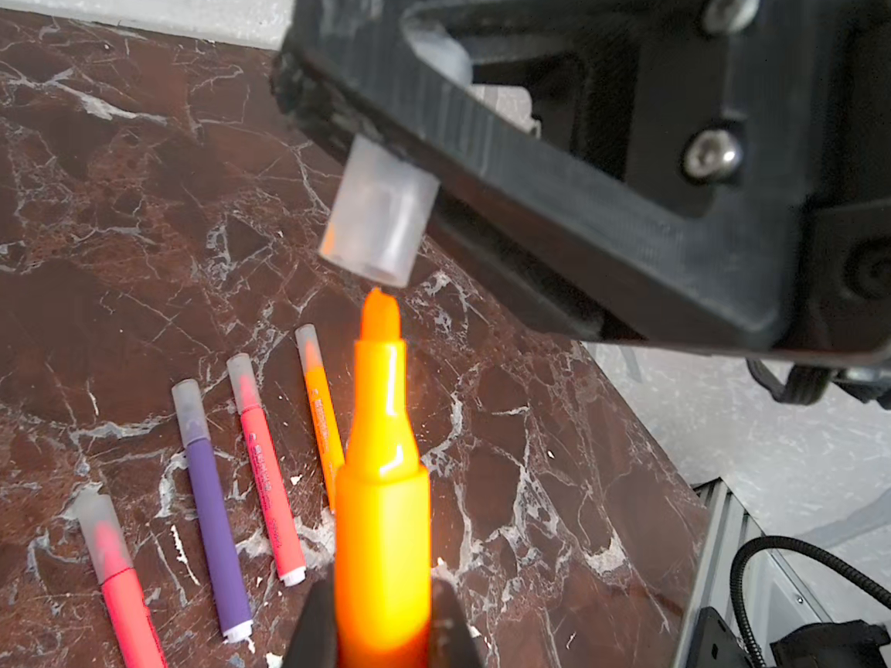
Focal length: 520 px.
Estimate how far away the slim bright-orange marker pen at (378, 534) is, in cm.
7.2
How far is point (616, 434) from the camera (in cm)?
59.0
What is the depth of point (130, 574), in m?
0.245
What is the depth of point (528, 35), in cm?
9.0
